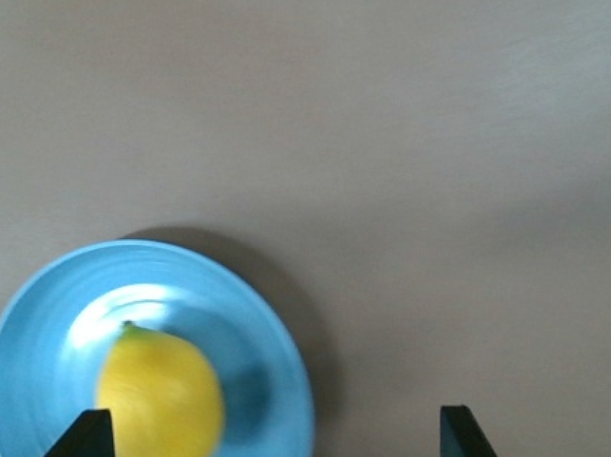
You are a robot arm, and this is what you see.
1. Find the lemon and give the pixel. Don't guess: give "missing" if it isn't shown.
x=159, y=409
2. Could you estimate how far the surface at x=284, y=56 is from the camera, in mm?
299 mm
3. Judge whether the surface at x=197, y=291 lies more than 200 mm away from the camera.
Yes
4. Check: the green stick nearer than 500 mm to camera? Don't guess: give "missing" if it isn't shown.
missing
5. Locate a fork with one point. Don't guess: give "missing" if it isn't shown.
missing
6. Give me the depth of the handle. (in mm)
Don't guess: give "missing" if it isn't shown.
missing
